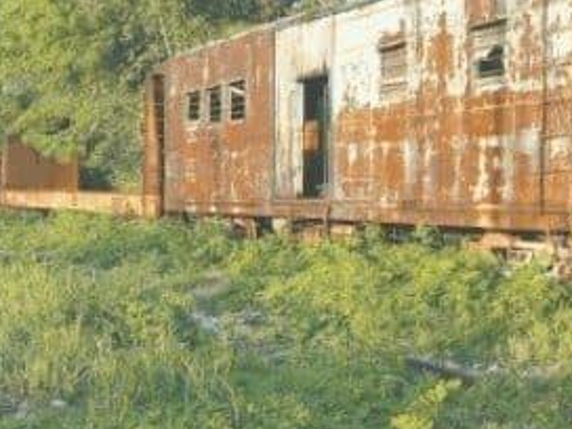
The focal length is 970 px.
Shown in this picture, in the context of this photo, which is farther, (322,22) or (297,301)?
(322,22)

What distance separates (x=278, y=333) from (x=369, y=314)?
33.8 inches

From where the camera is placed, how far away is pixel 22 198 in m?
27.6

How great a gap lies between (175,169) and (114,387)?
1234 cm

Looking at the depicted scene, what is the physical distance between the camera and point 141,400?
22.0 ft

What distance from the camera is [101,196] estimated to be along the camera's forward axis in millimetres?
22364

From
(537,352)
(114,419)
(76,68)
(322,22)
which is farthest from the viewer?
(76,68)

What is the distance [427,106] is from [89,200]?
12895 millimetres

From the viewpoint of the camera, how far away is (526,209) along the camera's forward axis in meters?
10.5

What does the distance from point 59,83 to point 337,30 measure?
53.6ft

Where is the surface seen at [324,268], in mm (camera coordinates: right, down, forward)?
(416, 605, 11396)

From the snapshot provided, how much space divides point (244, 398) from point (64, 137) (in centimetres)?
2328

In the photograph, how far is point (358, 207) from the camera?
13150mm

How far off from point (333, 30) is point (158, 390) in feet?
25.9

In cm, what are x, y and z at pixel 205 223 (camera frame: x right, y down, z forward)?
(-142, 17, 1708)

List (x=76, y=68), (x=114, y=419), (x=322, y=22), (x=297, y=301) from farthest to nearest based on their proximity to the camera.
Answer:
1. (x=76, y=68)
2. (x=322, y=22)
3. (x=297, y=301)
4. (x=114, y=419)

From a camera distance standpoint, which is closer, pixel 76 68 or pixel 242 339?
pixel 242 339

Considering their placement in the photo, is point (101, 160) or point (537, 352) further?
point (101, 160)

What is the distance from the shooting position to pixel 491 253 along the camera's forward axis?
11367 mm

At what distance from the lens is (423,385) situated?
7.12 m

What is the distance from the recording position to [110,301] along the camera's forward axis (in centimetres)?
1004

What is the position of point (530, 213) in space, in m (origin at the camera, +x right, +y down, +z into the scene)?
(2.41, -0.02, 10.44)

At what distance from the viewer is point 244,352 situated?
27.8 ft
